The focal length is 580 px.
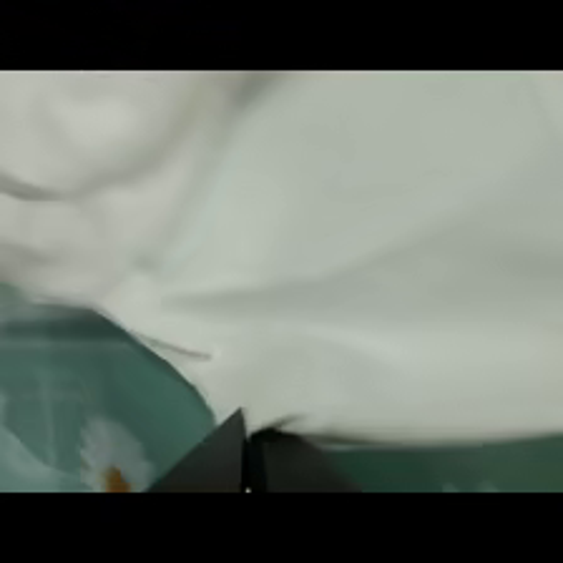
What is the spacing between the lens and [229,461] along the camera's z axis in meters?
0.15

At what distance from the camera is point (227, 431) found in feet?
0.56

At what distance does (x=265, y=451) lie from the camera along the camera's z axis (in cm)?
15.8

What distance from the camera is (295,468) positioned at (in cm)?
14.4

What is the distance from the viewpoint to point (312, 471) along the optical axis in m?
0.14
